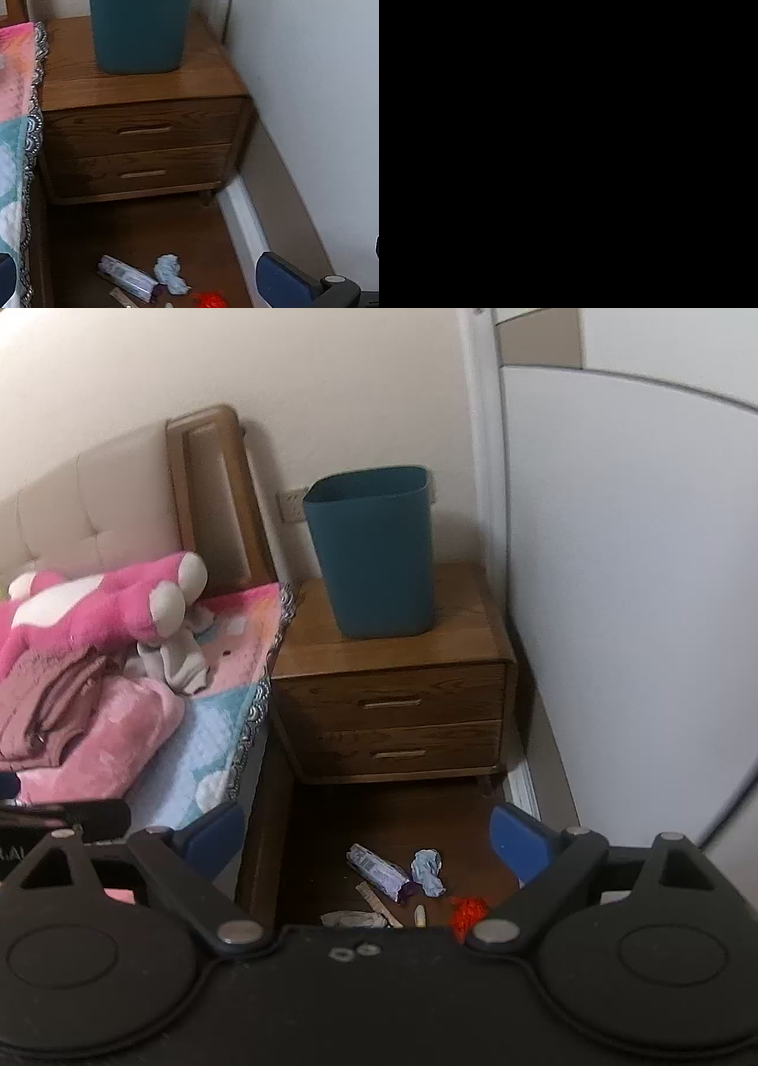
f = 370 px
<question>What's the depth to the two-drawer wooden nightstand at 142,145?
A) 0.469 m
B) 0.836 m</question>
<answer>B</answer>
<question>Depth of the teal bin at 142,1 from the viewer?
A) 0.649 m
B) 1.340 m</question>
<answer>A</answer>
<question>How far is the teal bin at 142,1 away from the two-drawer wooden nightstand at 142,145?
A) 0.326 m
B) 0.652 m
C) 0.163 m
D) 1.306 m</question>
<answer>A</answer>
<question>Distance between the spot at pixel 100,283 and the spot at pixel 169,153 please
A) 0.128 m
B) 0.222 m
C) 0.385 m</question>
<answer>C</answer>
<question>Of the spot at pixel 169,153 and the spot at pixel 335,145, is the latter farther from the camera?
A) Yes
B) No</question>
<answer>B</answer>
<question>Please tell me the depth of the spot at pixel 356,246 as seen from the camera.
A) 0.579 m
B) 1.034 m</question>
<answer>A</answer>
